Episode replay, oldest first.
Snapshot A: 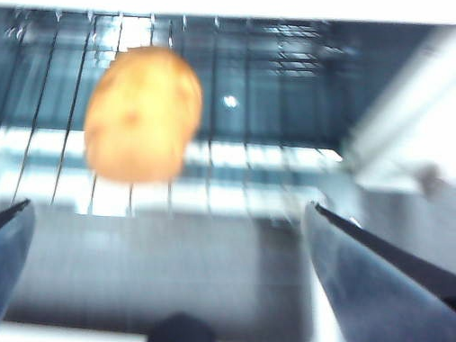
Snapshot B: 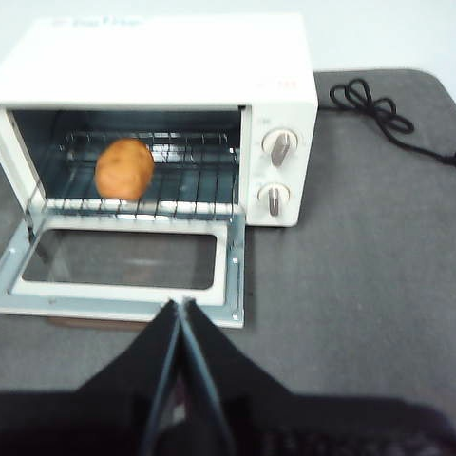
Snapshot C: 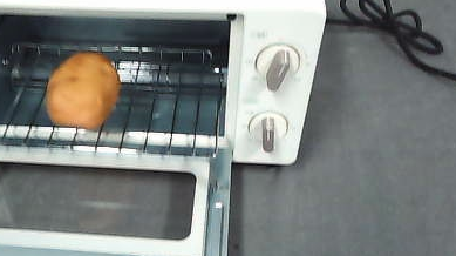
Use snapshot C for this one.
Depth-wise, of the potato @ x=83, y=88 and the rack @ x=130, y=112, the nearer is the potato.
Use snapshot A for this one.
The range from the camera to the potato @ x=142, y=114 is 205 mm.
